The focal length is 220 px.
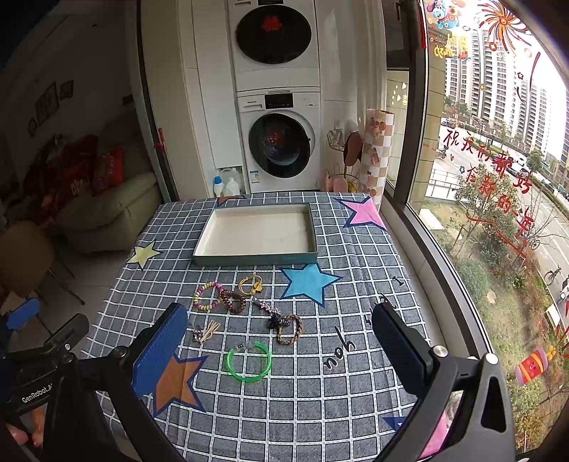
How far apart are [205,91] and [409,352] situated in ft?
5.697

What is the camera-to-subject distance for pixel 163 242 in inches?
23.34

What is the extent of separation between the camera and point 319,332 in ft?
1.200

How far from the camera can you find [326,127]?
144.3 centimetres

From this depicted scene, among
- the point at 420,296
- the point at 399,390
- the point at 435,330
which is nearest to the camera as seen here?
the point at 399,390

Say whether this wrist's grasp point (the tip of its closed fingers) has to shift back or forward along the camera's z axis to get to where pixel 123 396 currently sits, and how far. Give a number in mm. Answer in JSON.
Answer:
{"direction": "back", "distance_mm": 86}

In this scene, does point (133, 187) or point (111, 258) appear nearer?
point (133, 187)

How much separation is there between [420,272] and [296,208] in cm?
92.0

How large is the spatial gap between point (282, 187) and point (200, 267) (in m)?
1.382

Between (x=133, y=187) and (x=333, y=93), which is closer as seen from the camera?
(x=133, y=187)

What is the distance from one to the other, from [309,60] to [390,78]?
579 millimetres

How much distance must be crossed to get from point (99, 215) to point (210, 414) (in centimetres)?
139.9

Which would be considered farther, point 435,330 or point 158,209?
point 435,330

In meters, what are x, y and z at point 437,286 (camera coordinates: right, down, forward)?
(0.815, 0.225, 0.889)

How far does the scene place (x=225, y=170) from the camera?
1.700 meters

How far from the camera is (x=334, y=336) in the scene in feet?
1.171

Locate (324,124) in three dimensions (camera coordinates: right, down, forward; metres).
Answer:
(0.343, -0.875, 1.427)

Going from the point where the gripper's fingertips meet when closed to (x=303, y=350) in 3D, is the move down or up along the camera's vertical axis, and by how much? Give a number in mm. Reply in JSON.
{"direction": "down", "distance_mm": 149}

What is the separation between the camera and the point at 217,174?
167.9 cm

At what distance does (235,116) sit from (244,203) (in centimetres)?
105.9

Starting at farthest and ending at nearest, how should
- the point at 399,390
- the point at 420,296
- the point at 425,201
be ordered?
1. the point at 425,201
2. the point at 420,296
3. the point at 399,390

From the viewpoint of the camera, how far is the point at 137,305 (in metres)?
0.424

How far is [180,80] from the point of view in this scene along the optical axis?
3.083 feet

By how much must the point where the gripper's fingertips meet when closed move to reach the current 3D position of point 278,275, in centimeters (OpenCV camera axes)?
(-0.1, 3.4, 34.5)

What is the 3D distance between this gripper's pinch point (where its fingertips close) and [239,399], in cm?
26.9

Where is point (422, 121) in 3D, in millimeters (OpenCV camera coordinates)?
(826, -700, 910)

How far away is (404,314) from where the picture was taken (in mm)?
365
